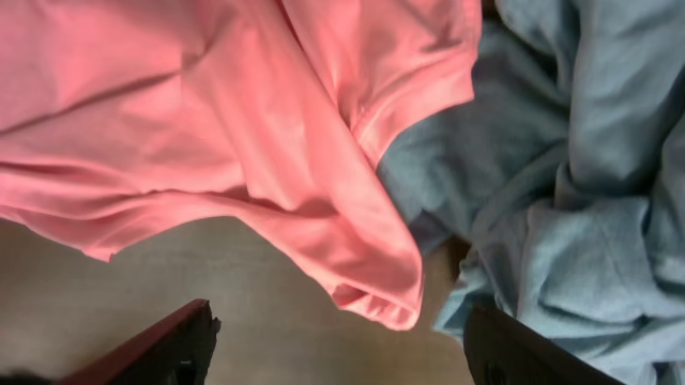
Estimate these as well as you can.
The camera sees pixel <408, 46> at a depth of 17 cm.
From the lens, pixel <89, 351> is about 41 cm away.
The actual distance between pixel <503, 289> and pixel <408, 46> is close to 12 cm.
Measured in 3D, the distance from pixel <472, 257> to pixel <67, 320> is 45 cm.
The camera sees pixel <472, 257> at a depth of 18 cm.
